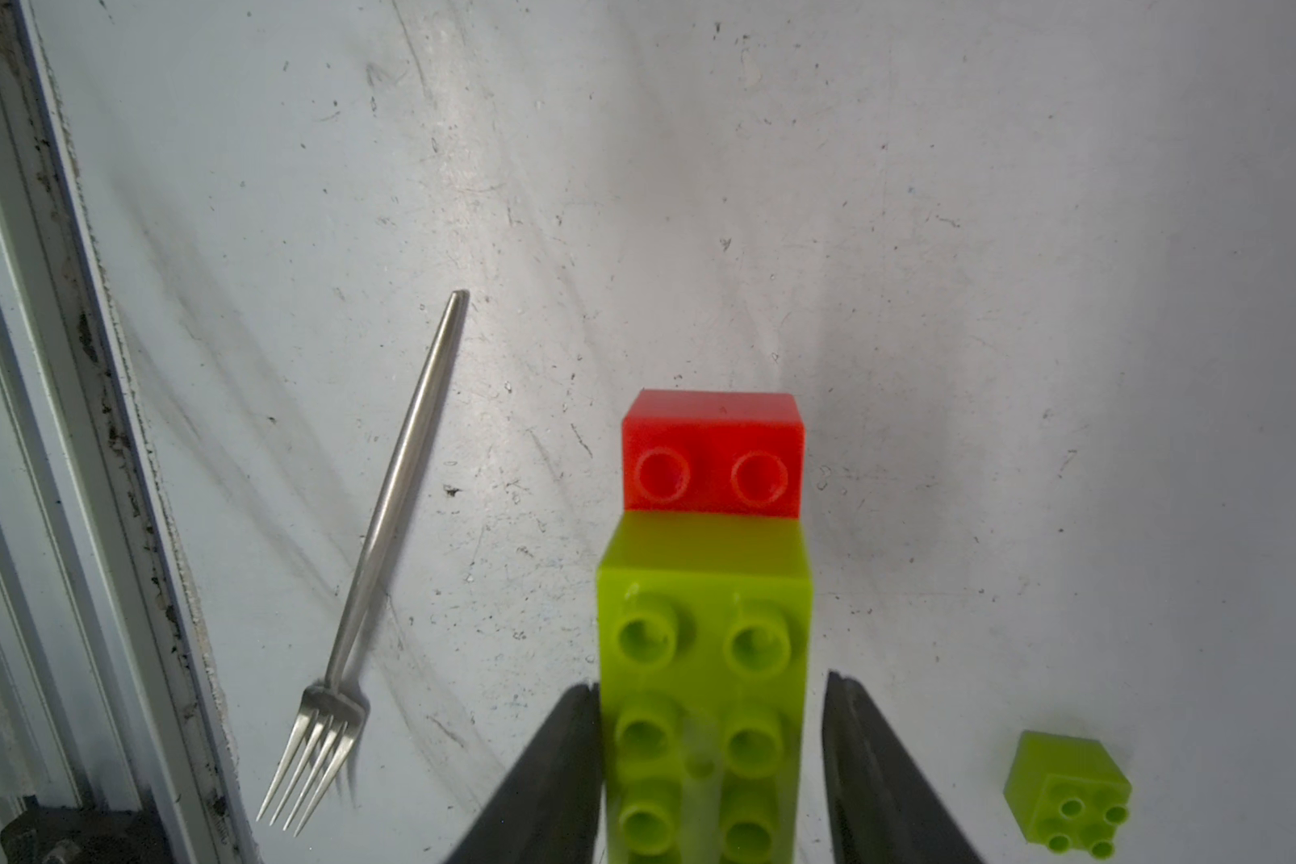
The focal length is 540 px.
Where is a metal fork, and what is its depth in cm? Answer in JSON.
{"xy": [330, 718], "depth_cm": 23.0}
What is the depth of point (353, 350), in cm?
19.1
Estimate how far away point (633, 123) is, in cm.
16.8
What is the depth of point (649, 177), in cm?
17.2
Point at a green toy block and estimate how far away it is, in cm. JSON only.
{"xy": [701, 580], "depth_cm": 7.7}
